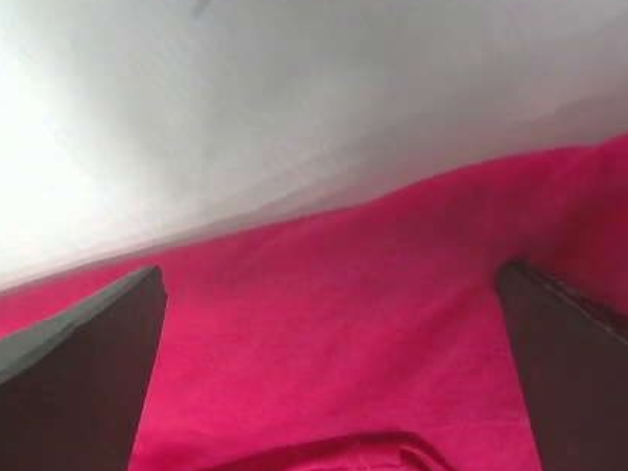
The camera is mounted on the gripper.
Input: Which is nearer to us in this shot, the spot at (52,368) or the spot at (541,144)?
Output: The spot at (52,368).
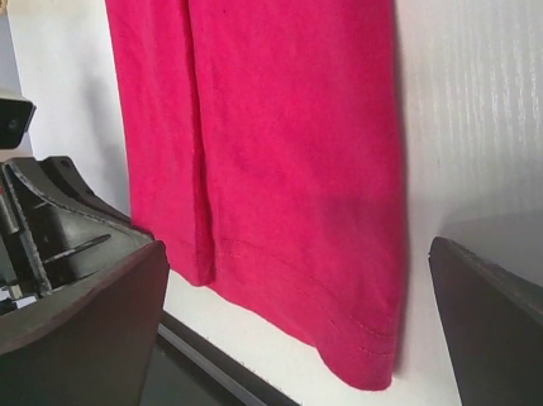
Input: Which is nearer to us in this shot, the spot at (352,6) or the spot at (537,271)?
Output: The spot at (537,271).
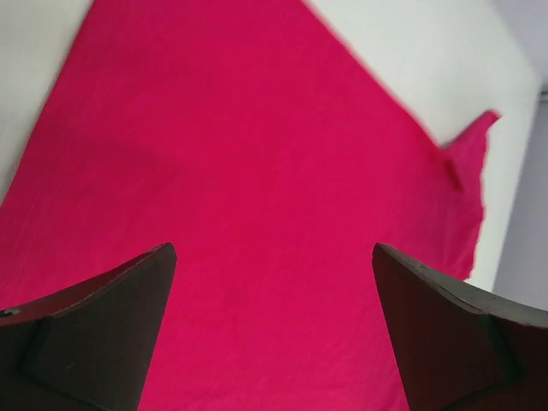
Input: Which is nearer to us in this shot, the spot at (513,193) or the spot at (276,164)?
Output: The spot at (276,164).
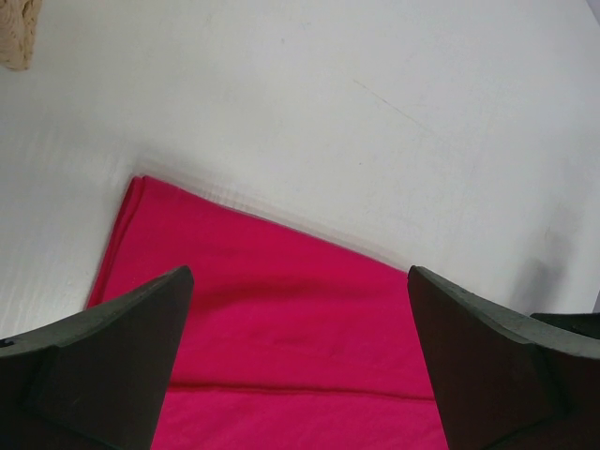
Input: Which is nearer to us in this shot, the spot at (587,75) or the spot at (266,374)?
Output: The spot at (266,374).
